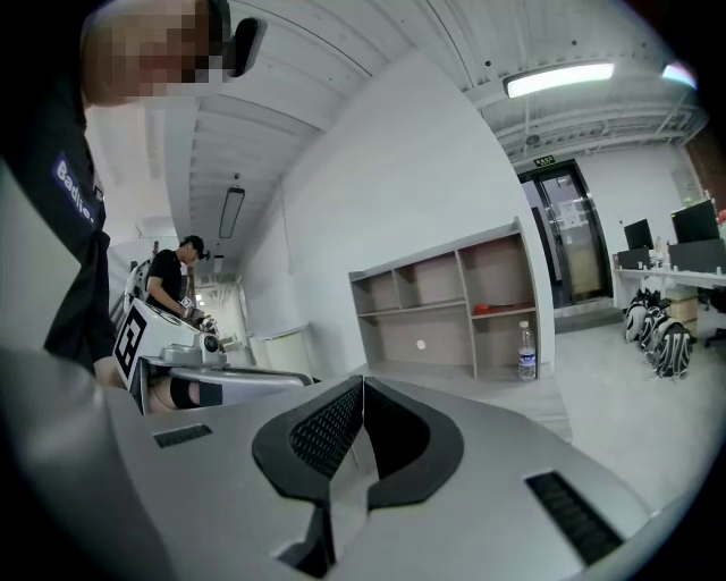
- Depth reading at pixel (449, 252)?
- 66.0 cm.
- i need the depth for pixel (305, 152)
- Around 145.9 cm.
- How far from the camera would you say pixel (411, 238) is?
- It's roughly 87.9 cm from the lens.
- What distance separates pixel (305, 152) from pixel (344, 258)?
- Close to 131.9 cm.
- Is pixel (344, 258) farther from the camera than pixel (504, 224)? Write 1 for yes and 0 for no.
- 1
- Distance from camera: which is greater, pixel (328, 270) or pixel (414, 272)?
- I'd go with pixel (328, 270).
